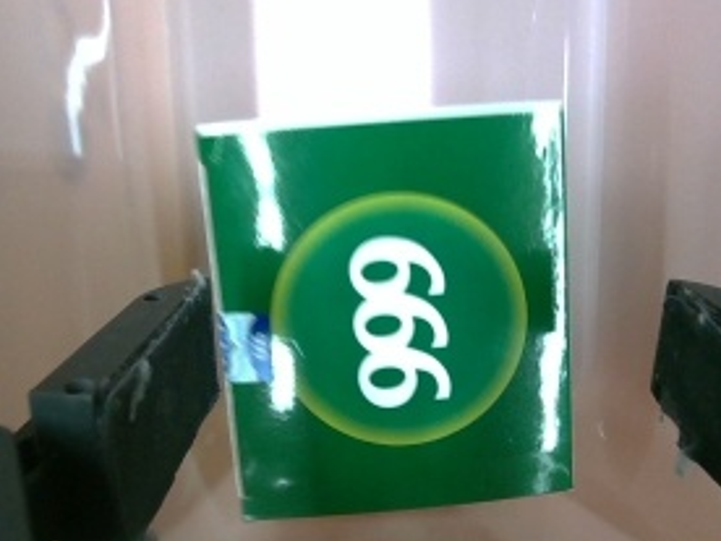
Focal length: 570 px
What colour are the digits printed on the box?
The digits are white.
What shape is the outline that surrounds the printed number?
The outline is a circle.
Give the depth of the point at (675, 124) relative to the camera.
Approx. 0.173 m
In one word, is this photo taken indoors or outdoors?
Indoors
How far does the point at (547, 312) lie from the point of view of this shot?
Approx. 0.126 m
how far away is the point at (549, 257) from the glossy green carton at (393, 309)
Approx. 0.037 m
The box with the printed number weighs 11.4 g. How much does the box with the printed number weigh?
11.4 g
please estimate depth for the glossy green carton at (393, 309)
Approx. 0.131 m
